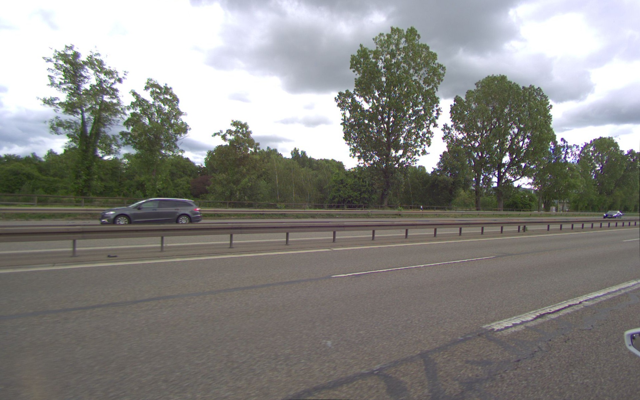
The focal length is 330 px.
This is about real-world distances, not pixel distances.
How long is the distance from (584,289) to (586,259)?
14.2 feet

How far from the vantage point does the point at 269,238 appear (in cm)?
1181

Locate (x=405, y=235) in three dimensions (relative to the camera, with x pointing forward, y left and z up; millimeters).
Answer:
(14378, -3655, -1400)

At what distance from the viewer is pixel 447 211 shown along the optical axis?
43352 millimetres

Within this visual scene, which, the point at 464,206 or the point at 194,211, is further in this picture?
the point at 464,206

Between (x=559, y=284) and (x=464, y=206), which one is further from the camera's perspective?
(x=464, y=206)

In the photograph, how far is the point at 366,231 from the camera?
15573 mm

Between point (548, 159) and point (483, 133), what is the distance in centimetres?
2032

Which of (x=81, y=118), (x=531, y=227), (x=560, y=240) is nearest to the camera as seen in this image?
(x=560, y=240)

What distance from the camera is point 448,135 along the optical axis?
60.1 meters

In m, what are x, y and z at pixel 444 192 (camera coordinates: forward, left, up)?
(54.15, -20.08, 1.57)

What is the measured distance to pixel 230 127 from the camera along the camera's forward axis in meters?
35.7

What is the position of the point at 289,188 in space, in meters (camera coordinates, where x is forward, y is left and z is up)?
(40.59, 4.07, 1.68)

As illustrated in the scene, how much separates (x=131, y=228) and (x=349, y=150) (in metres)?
39.4

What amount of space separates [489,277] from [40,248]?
34.8 ft

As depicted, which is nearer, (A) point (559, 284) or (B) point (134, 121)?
(A) point (559, 284)

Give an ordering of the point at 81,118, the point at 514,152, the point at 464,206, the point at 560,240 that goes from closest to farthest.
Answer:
the point at 560,240 → the point at 81,118 → the point at 464,206 → the point at 514,152

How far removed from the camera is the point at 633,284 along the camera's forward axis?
6.36 metres

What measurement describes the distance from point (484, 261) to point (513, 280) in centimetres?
213

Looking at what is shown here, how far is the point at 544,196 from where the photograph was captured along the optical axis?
76650 mm

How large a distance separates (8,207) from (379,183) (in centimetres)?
3632

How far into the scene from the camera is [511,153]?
195 ft

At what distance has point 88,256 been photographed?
7.65 m
